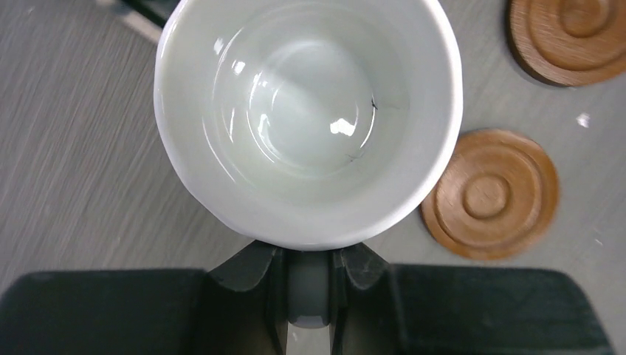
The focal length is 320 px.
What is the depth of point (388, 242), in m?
0.28
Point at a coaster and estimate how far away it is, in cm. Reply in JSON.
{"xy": [489, 203], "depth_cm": 26.3}
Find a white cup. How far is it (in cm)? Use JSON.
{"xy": [309, 88], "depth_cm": 12.7}
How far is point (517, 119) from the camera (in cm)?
25.8
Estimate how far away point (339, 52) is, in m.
0.12
